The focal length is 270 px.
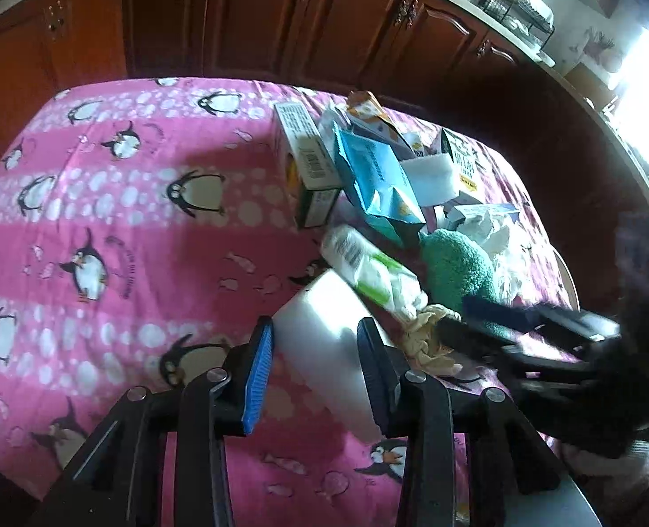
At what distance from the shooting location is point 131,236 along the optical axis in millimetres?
172

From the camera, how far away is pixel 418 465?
0.151 feet

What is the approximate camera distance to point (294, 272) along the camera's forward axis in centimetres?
19.8

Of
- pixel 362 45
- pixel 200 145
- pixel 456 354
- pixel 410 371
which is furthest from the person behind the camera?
pixel 362 45

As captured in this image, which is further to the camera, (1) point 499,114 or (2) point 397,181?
(1) point 499,114

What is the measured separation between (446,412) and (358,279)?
0.11 metres

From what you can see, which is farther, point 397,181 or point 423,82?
point 423,82

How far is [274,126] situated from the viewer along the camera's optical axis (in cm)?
21.8

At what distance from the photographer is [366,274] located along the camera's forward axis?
16.3 centimetres

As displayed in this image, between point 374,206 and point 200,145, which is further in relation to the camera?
point 200,145

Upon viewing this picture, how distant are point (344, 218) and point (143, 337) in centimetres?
18.2

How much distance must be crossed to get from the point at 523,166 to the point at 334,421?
5.084ft

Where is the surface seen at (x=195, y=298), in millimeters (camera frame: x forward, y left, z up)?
(169, 86, -24)

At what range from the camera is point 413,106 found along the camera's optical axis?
122.1cm

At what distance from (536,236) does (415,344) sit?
0.33 metres

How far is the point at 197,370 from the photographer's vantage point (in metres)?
0.15

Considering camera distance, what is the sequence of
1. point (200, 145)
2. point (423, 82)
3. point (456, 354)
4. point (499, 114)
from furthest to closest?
point (499, 114), point (423, 82), point (200, 145), point (456, 354)

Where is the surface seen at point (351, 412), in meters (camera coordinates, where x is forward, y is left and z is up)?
(0.121, -0.014, -0.074)

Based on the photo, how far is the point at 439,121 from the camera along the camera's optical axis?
1307 millimetres

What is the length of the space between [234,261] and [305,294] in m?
0.09

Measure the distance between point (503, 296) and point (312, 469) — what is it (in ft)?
0.71

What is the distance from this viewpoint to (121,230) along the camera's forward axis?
0.558ft

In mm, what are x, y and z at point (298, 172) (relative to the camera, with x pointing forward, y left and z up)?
(181, 18, 63)
